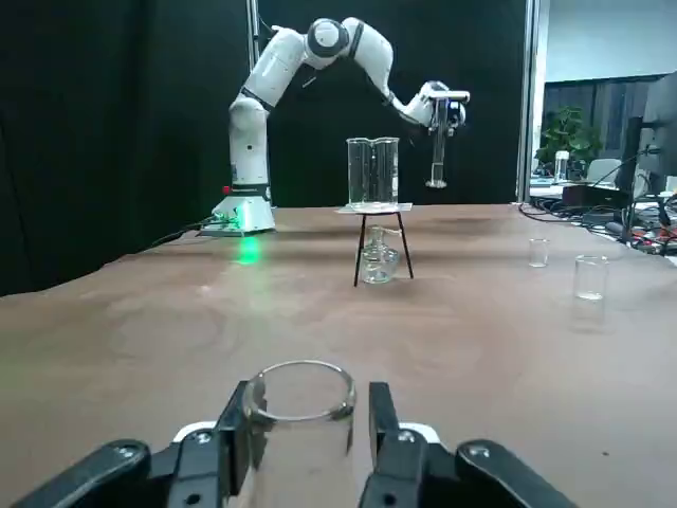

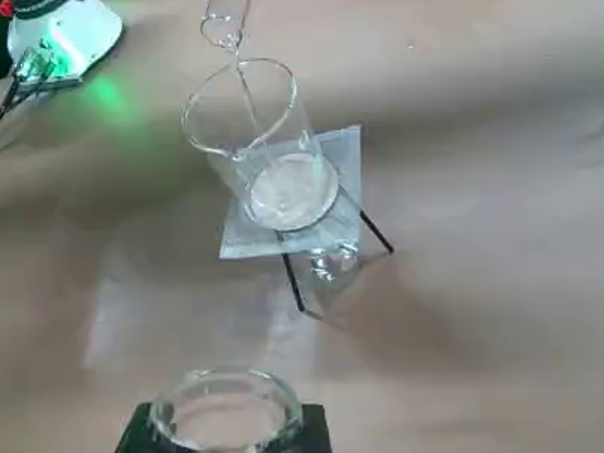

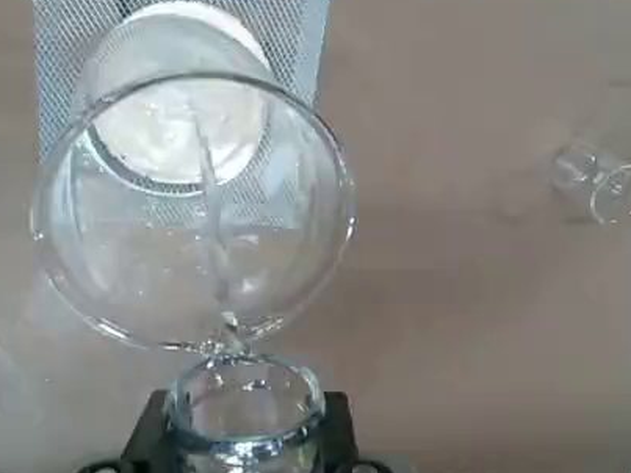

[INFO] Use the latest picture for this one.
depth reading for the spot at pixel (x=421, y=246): 51.8 cm
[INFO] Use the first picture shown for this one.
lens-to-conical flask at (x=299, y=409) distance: 14.2 cm
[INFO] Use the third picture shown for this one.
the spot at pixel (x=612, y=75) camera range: 48.5 cm
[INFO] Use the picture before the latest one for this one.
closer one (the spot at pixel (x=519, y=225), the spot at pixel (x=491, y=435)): the spot at pixel (x=491, y=435)
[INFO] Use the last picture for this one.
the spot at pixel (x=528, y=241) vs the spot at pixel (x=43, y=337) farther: the spot at pixel (x=528, y=241)
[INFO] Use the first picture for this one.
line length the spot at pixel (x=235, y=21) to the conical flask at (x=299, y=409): 173.7 cm
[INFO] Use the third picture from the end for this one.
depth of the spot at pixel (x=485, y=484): 9.2 cm
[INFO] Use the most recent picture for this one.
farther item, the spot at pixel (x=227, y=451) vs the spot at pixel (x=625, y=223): the spot at pixel (x=625, y=223)
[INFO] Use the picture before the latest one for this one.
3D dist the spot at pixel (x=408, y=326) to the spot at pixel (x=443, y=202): 14.4 cm
